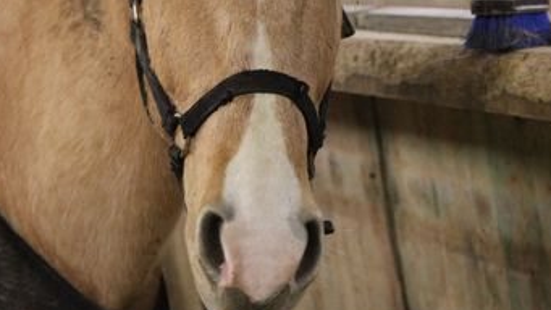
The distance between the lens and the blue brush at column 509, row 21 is 251 cm.
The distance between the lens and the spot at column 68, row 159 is 238 cm.
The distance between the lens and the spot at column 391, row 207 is 289 cm.
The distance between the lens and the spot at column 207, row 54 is 211 cm.
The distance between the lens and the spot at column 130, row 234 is 238 cm.
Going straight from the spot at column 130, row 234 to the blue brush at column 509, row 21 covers 76 cm.
